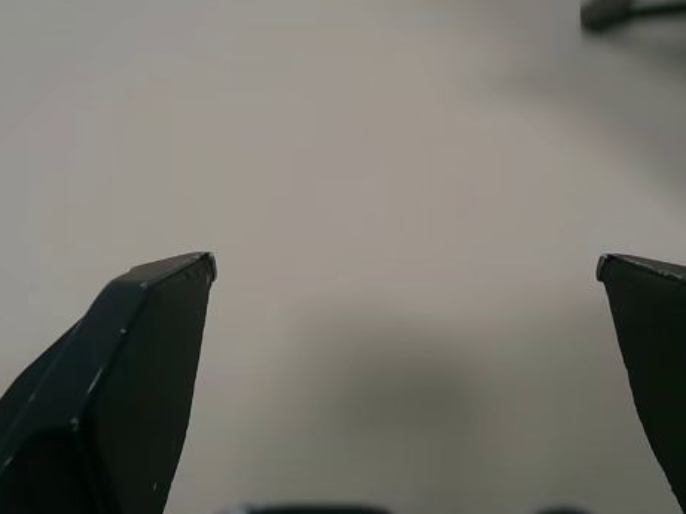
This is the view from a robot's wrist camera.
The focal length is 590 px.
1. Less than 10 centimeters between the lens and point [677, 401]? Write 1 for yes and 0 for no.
1
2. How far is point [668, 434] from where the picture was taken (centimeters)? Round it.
8 centimeters
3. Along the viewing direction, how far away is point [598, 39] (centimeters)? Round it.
21 centimeters
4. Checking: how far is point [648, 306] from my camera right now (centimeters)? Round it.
9 centimeters
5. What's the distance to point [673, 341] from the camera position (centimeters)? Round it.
8 centimeters
